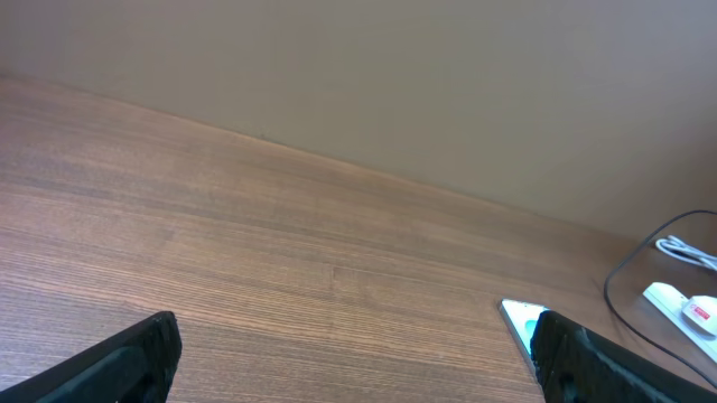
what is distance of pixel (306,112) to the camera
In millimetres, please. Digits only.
592
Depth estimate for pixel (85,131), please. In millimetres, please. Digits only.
459
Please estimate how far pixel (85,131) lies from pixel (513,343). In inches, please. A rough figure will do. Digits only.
22
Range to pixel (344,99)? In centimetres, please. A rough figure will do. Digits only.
59
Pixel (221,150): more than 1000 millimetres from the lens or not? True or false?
false
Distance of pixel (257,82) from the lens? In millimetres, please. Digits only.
563
